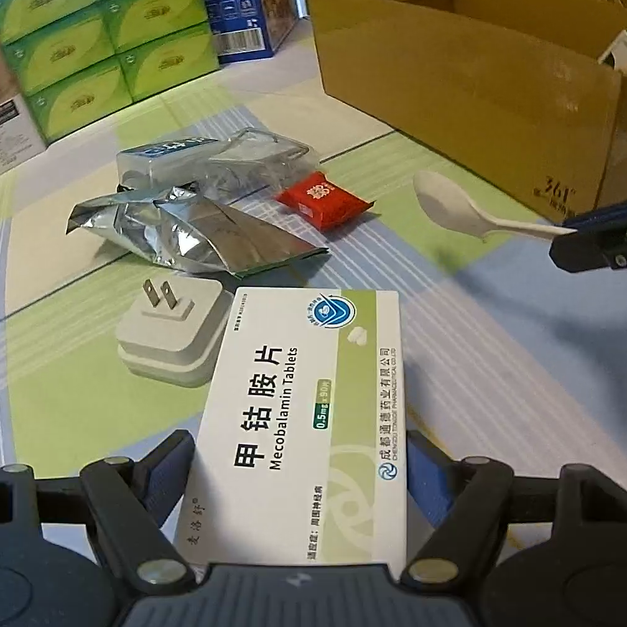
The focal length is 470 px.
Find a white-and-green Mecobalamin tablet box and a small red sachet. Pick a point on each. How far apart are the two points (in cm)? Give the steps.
White-and-green Mecobalamin tablet box: pixel (308, 422), depth ≈ 14.9 cm
Small red sachet: pixel (323, 198), depth ≈ 31.6 cm
Gap in the image plane ≈ 12.1 cm
Depth gap = 31.6 - 14.9 = 16.7 cm
Total distance = √(gap in the image plane² + depth gap²) = √(12.1² + 16.7²) = 20.6 cm
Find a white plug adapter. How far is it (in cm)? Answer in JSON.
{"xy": [174, 329], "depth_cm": 25.0}
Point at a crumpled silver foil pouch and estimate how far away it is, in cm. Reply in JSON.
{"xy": [196, 229], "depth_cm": 26.1}
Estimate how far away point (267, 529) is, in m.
0.13
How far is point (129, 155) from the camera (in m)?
0.34
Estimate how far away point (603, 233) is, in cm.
14.9
